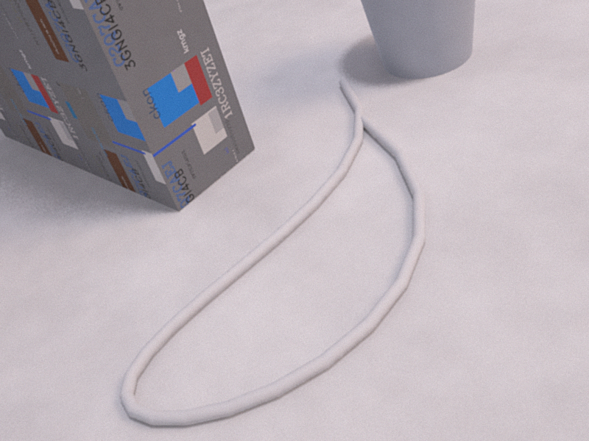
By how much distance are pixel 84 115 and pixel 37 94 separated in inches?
1.75

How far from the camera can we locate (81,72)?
298mm

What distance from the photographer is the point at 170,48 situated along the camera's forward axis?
0.966 ft

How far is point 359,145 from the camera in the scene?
1.067 ft

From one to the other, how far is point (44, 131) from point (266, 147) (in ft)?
0.440

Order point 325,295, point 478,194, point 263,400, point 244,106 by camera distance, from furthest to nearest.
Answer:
point 244,106
point 478,194
point 325,295
point 263,400

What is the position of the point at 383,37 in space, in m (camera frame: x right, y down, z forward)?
(0.048, -0.098, 0.357)

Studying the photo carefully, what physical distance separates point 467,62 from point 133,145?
0.609ft

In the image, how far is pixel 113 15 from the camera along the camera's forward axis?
0.885ft

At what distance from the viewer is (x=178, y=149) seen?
12.35 inches

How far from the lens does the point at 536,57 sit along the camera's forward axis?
1.151 ft

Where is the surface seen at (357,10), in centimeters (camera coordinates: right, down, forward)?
(4.3, -14.4, 45.5)

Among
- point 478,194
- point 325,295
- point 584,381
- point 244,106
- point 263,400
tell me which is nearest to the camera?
point 584,381

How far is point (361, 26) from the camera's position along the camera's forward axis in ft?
1.423

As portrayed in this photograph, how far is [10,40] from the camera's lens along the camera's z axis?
1.082 feet

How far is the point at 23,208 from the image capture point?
14.39 inches

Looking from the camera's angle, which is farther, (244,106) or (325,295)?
(244,106)

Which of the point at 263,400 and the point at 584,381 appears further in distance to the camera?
the point at 263,400

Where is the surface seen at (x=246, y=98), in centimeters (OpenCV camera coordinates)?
(-2.9, -7.3, 39.8)

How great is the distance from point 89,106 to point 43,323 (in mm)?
104

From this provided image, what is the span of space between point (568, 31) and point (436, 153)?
12.4 centimetres

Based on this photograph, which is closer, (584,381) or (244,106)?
(584,381)

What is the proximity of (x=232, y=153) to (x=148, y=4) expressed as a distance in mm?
88
